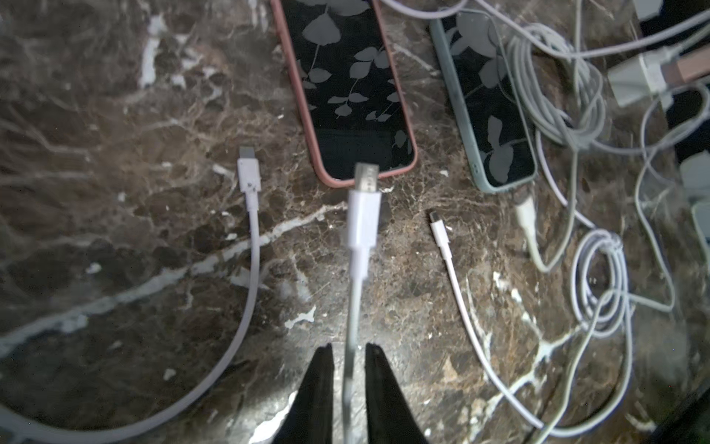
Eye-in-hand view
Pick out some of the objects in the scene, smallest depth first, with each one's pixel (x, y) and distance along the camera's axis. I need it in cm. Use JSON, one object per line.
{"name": "smartphone with pink case", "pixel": [352, 110], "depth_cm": 15.9}
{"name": "smartphone with teal case", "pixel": [494, 131], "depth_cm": 20.9}

